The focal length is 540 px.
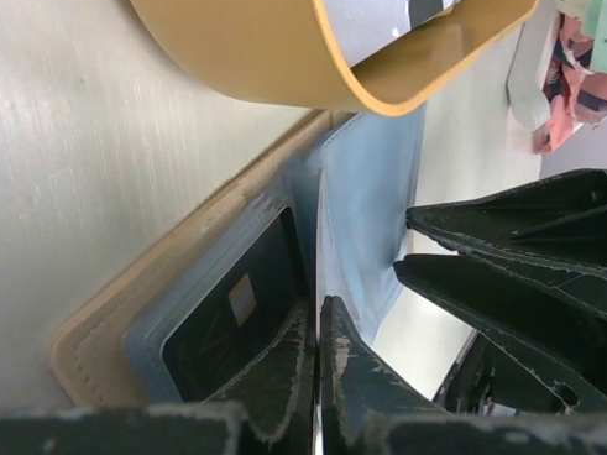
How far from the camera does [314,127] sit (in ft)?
0.507

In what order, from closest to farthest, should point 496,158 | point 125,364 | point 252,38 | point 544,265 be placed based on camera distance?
point 252,38, point 125,364, point 544,265, point 496,158

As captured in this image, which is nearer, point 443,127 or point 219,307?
point 219,307

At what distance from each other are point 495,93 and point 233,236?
0.282 meters

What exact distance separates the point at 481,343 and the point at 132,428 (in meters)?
0.437

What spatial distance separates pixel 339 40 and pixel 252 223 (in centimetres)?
4.7

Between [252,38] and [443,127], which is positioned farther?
[443,127]

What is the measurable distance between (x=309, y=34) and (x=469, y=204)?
0.149m

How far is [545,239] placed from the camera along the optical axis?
0.630ft

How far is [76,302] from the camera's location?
99 mm

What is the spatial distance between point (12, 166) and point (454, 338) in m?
0.336

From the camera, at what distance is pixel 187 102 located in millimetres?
114

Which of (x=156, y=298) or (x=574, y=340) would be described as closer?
(x=156, y=298)

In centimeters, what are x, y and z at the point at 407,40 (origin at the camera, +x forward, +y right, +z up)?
(15.4, 3.0, 5.4)

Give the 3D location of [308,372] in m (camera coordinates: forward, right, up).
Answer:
(0.090, 0.001, -0.025)

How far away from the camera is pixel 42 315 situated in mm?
94

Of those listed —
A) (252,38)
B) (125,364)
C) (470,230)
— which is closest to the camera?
(252,38)

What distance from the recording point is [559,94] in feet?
1.601

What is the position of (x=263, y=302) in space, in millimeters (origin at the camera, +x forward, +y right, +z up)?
(137, -10, -19)

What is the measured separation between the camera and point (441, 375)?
1.190ft

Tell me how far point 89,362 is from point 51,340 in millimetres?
10

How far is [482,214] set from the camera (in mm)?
206

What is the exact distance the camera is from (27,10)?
8.3 cm
